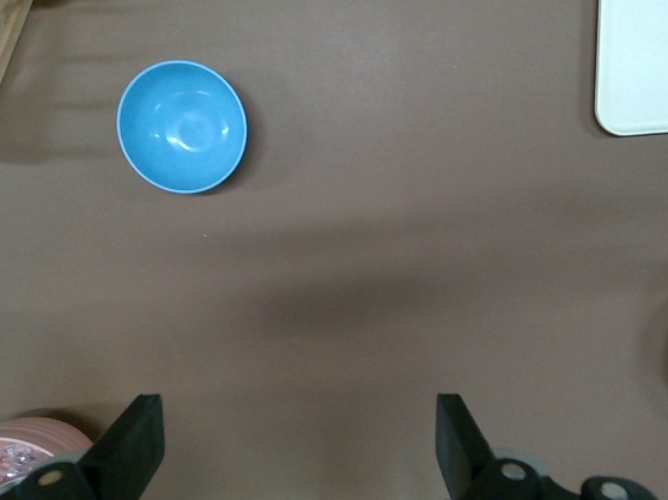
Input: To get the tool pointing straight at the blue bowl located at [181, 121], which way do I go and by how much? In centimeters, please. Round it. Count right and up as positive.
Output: [-16, +15]
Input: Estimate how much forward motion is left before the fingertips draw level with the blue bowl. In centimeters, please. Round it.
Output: 36
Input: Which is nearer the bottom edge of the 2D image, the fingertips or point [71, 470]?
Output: point [71, 470]
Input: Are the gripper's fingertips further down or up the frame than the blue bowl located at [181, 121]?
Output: down
